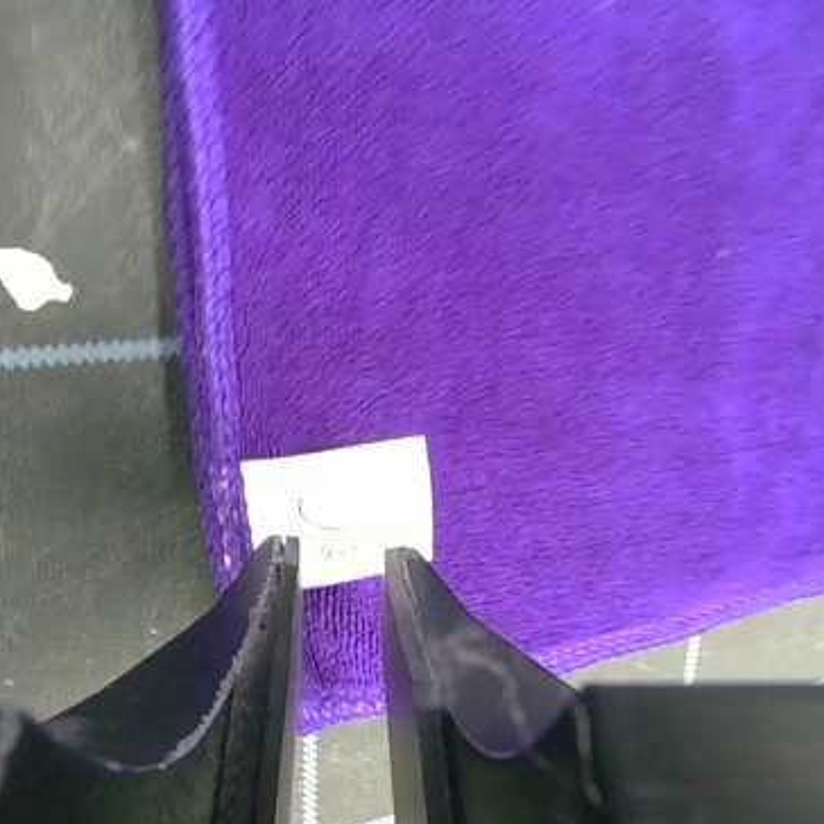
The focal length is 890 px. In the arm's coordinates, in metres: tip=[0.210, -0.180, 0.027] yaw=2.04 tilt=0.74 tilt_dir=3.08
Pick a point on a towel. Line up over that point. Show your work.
Towel: pixel (677, 213)
Spot straight below the gripper: (307, 540)
Error right in the image ≈ 0.082 m
Error up in the image ≈ 0.058 m
Image right, in the arm's axes = (cos(yaw), sin(yaw)) = (cos(2.04), sin(2.04)) = (-0.452, 0.892)
Image up, in the arm's axes = (-sin(yaw), cos(yaw)) = (-0.892, -0.452)
Move = error right × image right + error up × image up = 0.082 × (-0.452, 0.892) + 0.058 × (-0.892, -0.452) = (-0.089, 0.047) m
Goal = tip + move = (0.210, -0.180) + (-0.089, 0.047) = (0.121, -0.133) m
Distance to move = √((-0.089)² + 0.047²) = 0.101 m
Already lined up (within 0.02 m)? 0.101 ≥ 0.02, so no
